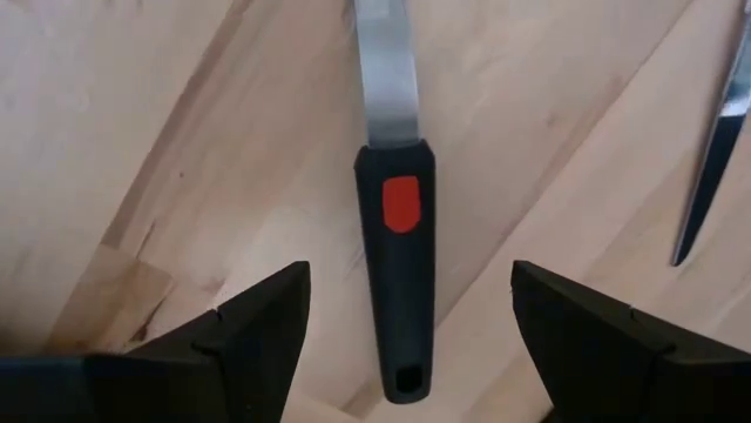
> What's the black handle at (394, 172)'s width? Report lengths in inches.
Around 0.9in.
> the depth at the black handle at (394, 172)? Report lengths in inches.
Around 4.7in.
